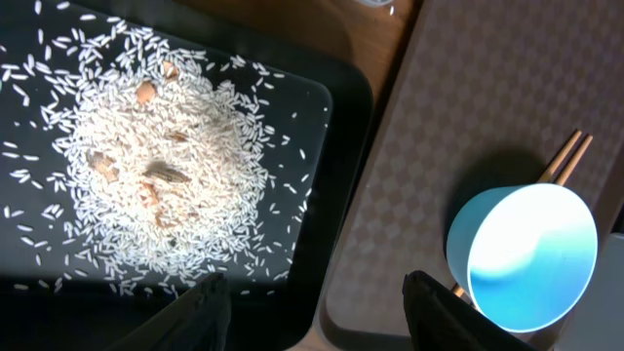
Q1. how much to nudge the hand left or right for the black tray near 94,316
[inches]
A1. left: 5.2

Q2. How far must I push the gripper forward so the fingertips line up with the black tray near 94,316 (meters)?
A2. 0.062

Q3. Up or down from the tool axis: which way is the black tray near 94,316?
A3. down

